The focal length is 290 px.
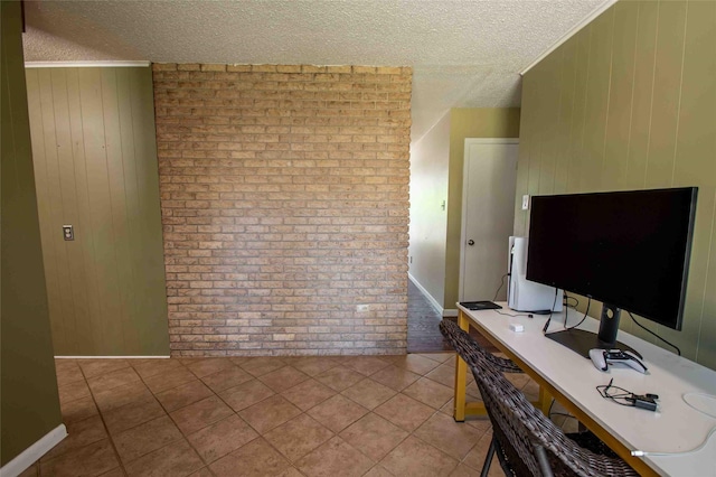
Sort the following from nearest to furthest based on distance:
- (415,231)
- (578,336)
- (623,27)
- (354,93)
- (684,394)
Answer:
1. (684,394)
2. (578,336)
3. (623,27)
4. (354,93)
5. (415,231)

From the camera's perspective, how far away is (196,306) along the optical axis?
107 inches

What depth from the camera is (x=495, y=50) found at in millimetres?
2312

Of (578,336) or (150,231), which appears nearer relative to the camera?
(578,336)

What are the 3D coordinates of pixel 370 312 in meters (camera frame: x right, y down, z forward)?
(0.12, 0.72, 2.77)

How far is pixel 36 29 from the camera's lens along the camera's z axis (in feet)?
6.84

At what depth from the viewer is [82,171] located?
8.43ft

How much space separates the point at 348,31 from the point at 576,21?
1544mm

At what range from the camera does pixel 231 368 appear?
2555mm

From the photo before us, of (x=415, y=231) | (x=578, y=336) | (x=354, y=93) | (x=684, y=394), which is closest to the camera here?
(x=684, y=394)

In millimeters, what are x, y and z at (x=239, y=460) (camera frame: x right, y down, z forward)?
(-659, 1239, 1601)

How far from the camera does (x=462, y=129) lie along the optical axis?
3.63 meters

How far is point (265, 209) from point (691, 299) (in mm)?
2809

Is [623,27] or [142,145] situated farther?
[142,145]

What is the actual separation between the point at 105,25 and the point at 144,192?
1244 millimetres

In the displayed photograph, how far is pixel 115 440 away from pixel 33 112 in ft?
9.24

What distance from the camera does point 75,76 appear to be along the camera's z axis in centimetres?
251

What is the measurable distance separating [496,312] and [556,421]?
97 centimetres

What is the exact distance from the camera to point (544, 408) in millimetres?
1934

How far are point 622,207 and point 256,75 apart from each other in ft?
9.14

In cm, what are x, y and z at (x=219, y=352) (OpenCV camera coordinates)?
(-133, 109, 276)

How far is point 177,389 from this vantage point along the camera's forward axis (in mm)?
2262

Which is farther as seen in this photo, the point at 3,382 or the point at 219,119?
the point at 219,119
